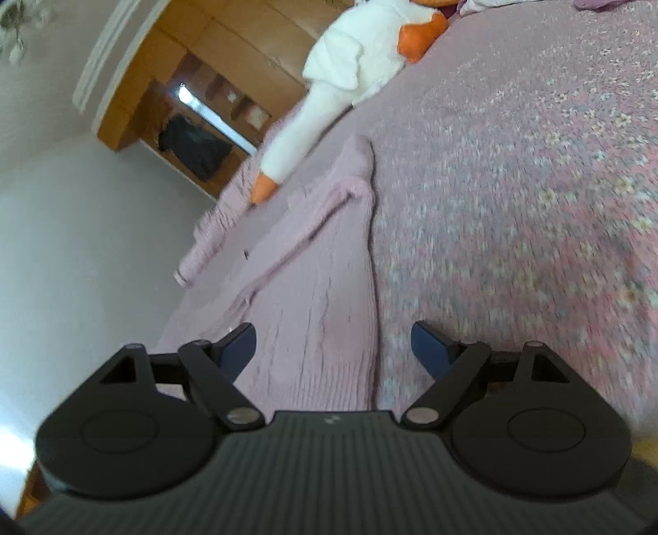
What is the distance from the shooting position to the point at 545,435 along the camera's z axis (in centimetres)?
4.2

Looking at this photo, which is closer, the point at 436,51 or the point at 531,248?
the point at 531,248

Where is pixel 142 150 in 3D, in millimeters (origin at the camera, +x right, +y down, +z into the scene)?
(-2700, -1505, 3526)

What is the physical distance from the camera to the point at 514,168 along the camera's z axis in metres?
0.151

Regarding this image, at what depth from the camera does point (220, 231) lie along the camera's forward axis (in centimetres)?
124.9

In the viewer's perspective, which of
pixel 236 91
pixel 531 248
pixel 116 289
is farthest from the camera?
pixel 236 91

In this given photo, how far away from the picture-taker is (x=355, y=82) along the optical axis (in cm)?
78.8

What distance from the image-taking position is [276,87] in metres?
2.641

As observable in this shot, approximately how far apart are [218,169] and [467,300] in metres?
3.772

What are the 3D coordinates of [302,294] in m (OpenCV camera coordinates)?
(-0.028, 0.033, 0.271)

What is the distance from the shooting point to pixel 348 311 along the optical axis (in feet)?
0.643

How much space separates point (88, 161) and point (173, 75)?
1471mm

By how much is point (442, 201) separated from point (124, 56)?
396.6 cm

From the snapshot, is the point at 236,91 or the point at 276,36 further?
the point at 236,91

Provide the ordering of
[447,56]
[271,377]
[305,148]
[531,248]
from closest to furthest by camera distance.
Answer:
1. [531,248]
2. [271,377]
3. [447,56]
4. [305,148]

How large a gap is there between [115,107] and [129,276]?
2.158 meters

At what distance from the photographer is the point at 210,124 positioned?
129.31 inches

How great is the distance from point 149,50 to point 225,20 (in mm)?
975

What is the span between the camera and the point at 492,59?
0.900 ft

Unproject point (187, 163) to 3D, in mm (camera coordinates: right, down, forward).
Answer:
(-1798, -1155, 3324)

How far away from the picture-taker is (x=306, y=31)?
2.298 metres

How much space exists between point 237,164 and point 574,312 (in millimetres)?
3895

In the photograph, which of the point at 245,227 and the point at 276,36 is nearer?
the point at 245,227
